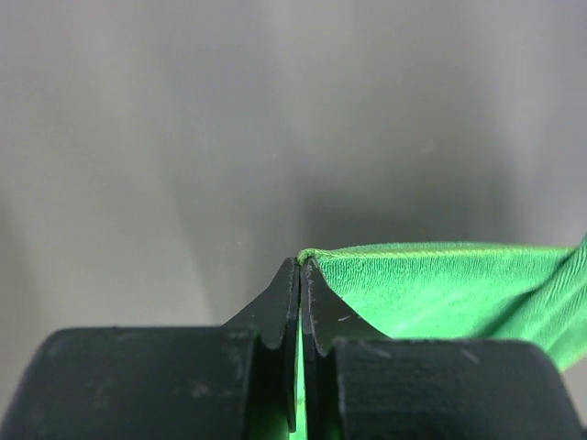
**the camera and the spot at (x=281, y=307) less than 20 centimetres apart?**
Yes.

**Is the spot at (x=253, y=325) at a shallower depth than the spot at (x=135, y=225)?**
Yes.

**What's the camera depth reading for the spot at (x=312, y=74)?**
Around 22.6 centimetres.

